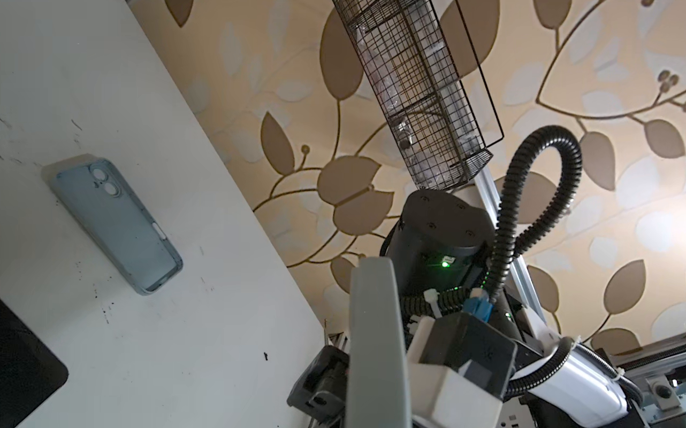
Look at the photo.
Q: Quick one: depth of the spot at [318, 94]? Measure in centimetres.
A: The spot at [318, 94] sits about 68 centimetres away.
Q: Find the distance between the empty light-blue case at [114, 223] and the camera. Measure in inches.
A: Depth: 17 inches.
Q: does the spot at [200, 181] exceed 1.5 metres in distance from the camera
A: No
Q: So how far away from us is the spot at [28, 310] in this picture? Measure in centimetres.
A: I'd estimate 33 centimetres.
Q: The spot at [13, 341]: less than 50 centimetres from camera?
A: Yes
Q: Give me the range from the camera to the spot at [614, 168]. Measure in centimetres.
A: The spot at [614, 168] sits about 59 centimetres away.
